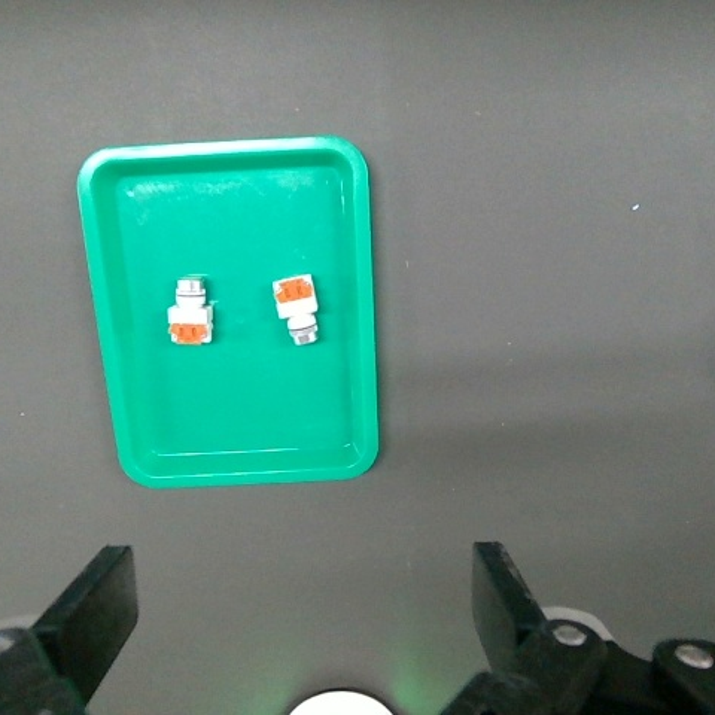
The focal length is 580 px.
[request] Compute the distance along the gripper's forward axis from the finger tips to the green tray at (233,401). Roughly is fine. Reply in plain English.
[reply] 0.43 metres from the fingertips.
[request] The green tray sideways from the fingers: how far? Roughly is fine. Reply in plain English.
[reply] 0.10 metres left, more or less.
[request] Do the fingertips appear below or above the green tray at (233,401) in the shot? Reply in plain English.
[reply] The fingertips appear below the green tray at (233,401) in the shot.
